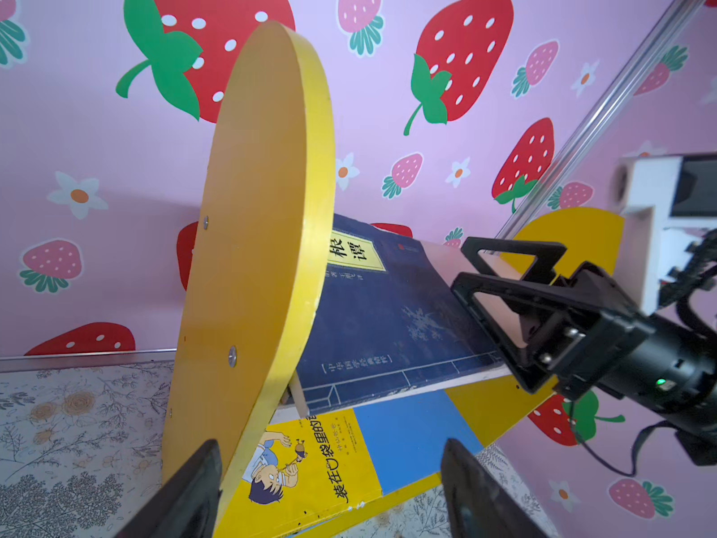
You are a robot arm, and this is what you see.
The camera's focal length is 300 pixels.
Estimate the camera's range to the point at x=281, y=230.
Around 12 centimeters
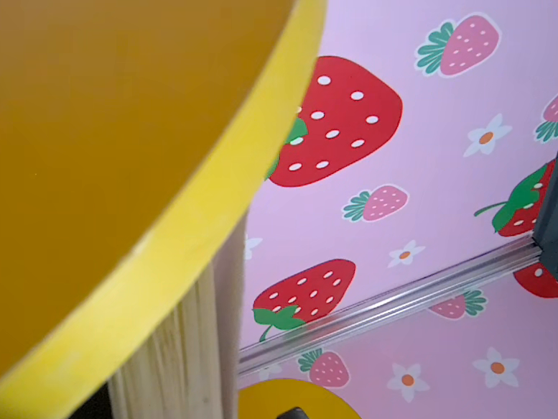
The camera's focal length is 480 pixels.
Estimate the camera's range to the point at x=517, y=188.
Around 81 centimeters
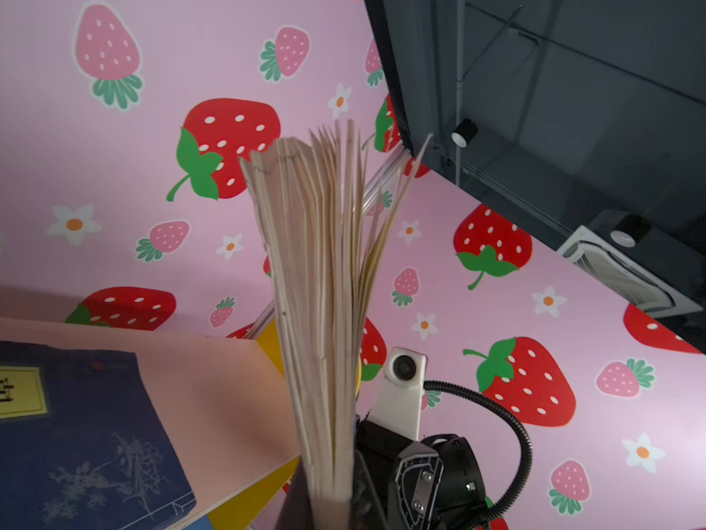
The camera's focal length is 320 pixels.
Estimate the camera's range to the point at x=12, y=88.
Around 31 centimeters
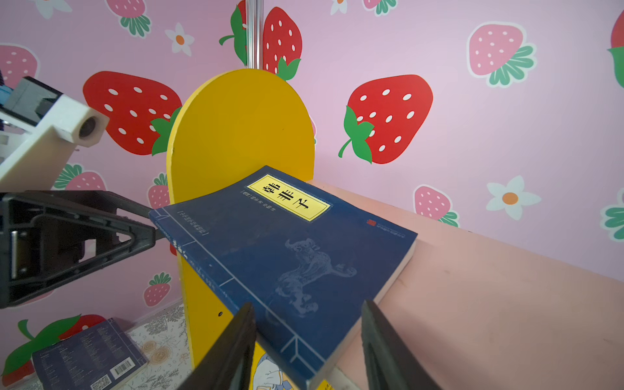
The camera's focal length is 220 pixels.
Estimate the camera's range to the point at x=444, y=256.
Around 18 centimeters
